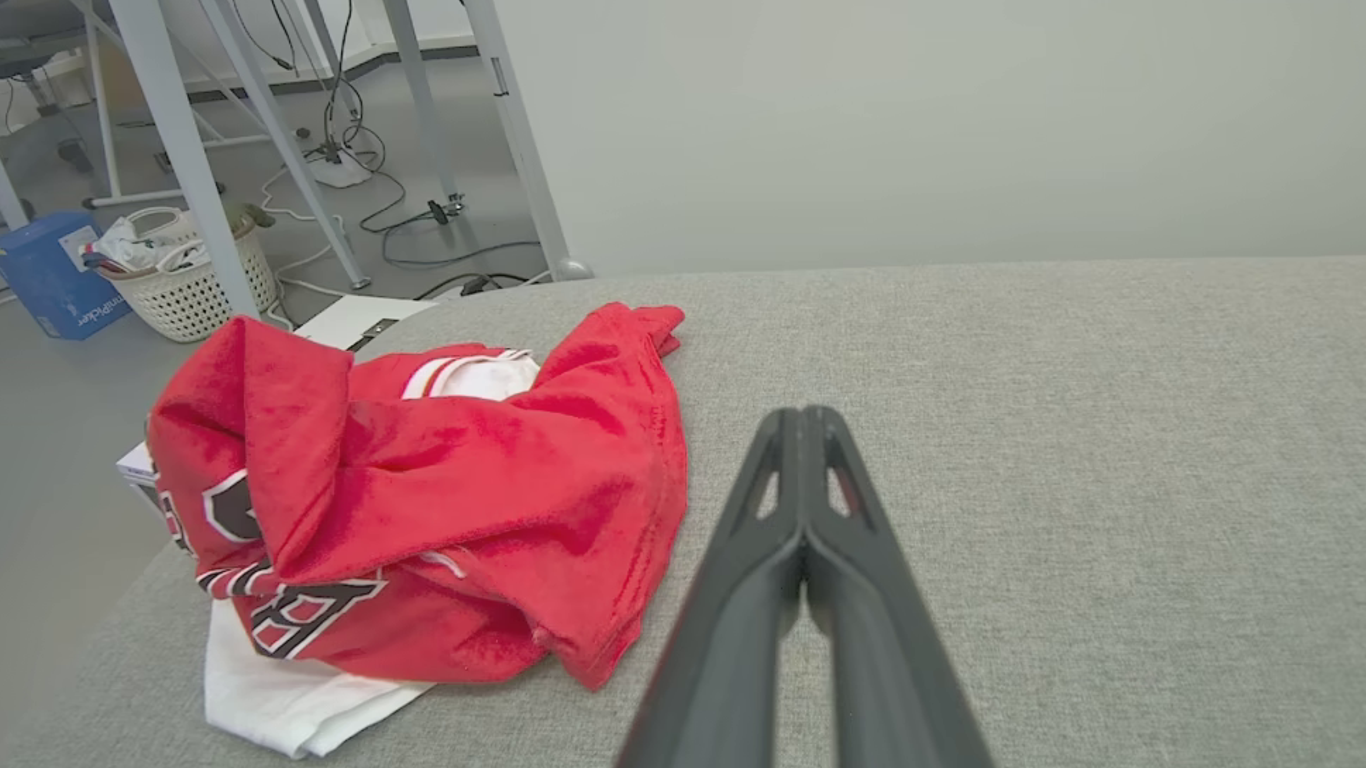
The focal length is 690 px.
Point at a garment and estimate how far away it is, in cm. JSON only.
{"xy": [427, 534], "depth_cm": 21.5}
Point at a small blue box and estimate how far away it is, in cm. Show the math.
Pixel: (64, 290)
Edge pixels: (32, 221), (86, 337)
Apparent size = sqrt((86 - 32)^2 + (337 - 221)^2) = 128 px
Physical size ≈ 22.5 cm
Distance = focal length * physical size / apparent size = 690 * 22.5 / 128 = 121.3 cm
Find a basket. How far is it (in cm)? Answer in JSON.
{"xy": [176, 298], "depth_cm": 114.1}
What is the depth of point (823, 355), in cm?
36.8
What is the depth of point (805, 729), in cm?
21.6
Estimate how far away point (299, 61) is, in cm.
227.3
